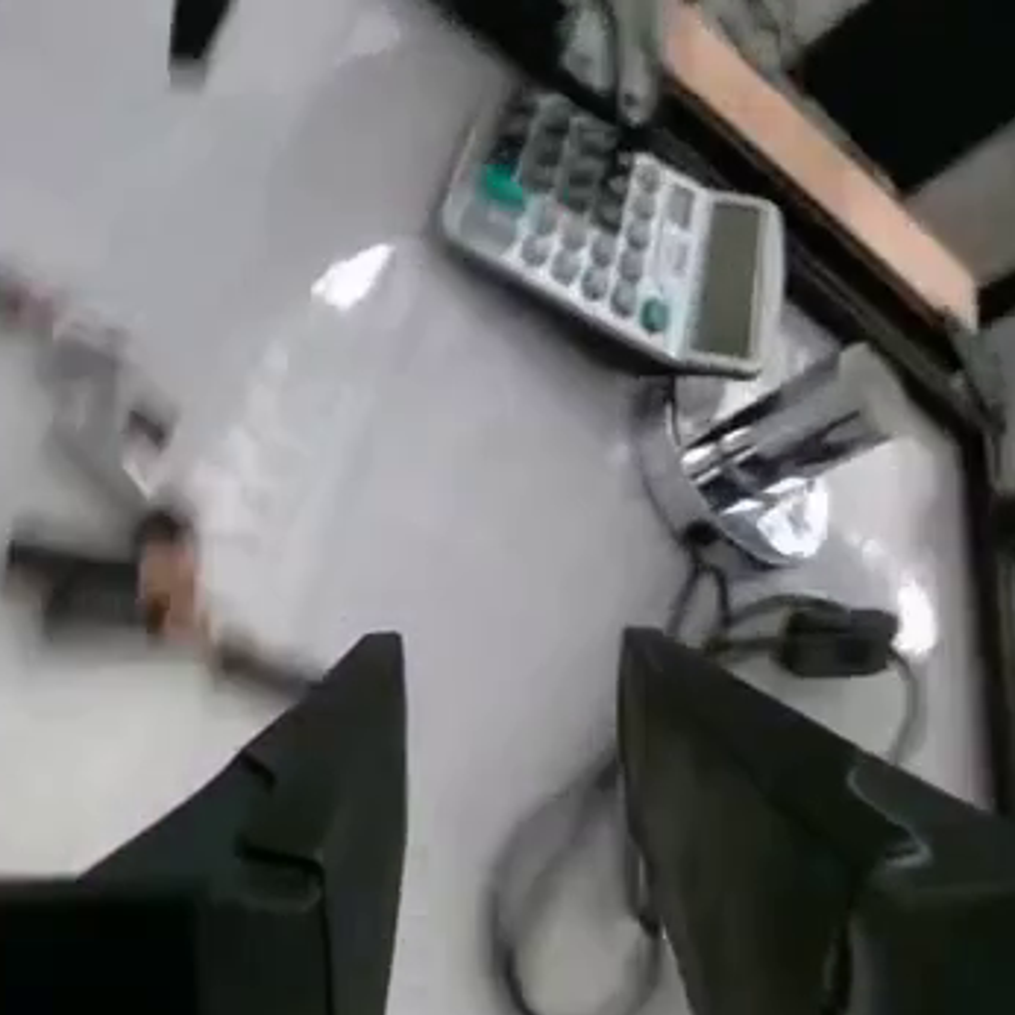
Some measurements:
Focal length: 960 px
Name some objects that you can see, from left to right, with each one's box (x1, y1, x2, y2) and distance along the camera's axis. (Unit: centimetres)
1. black brown tool: [6, 508, 317, 698], 25.0 cm
2. silver metal part: [47, 346, 173, 516], 26.6 cm
3. white calculator: [440, 85, 783, 378], 39.7 cm
4. silver metal part: [637, 346, 904, 566], 38.6 cm

